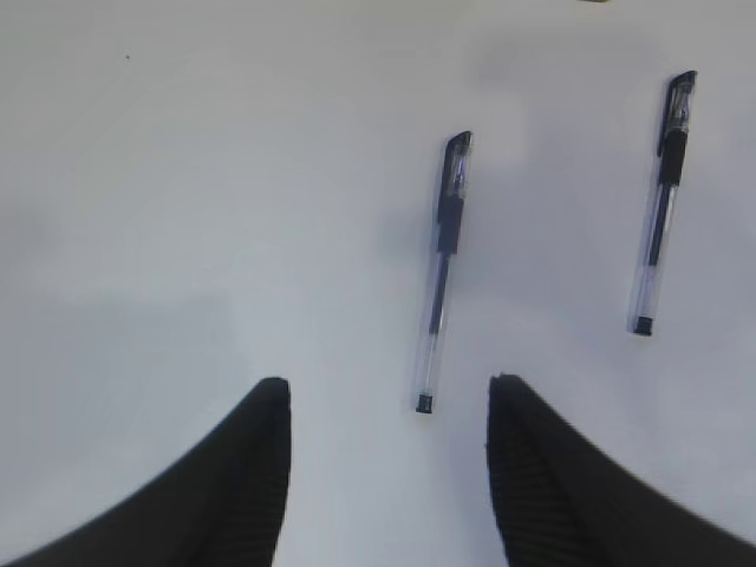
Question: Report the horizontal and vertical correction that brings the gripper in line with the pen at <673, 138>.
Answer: 0.156 m to the right / 0.022 m up

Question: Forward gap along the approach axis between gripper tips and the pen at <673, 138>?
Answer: 0.221 m

